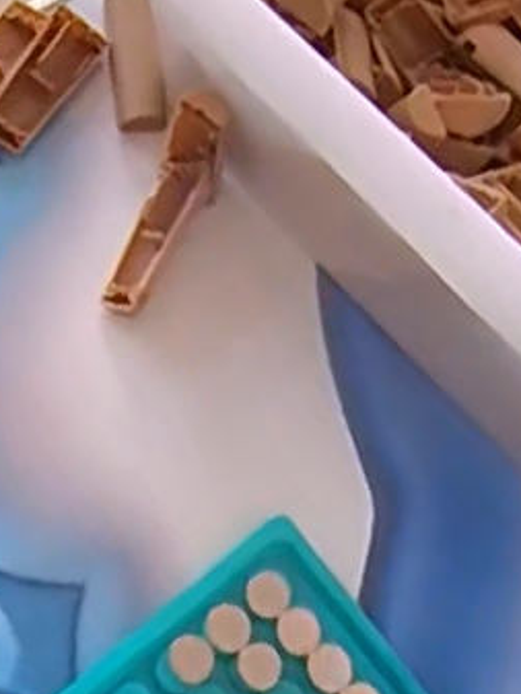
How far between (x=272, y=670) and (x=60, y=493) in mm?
73

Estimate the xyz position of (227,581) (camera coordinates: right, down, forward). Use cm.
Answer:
(-0.9, 6.2, 31.8)

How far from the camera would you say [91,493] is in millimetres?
327

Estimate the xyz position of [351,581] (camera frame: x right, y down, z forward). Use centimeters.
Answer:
(2.4, 6.3, 33.0)

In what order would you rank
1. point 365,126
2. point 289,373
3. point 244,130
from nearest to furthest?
point 365,126 → point 244,130 → point 289,373

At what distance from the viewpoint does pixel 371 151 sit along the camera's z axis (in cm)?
28.1

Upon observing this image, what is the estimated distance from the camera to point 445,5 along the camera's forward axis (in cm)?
35.6

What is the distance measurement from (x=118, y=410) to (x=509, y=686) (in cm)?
12.7

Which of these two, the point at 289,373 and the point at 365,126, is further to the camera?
the point at 289,373

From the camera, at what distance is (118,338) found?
0.340 meters

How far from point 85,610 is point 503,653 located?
11.3 centimetres

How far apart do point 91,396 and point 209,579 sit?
61 millimetres

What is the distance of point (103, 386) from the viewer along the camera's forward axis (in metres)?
0.336

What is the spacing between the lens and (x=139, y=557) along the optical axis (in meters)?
0.324

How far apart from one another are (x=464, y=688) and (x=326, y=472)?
0.066m

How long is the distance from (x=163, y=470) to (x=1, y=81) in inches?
5.10

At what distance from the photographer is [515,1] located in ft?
1.149

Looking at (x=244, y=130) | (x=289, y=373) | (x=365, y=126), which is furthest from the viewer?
(x=289, y=373)

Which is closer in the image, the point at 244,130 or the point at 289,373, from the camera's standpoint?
the point at 244,130

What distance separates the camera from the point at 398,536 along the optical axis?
1.110ft

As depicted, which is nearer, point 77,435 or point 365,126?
point 365,126

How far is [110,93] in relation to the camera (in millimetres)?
364

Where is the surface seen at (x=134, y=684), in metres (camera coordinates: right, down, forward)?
(-0.033, 0.086, 0.309)
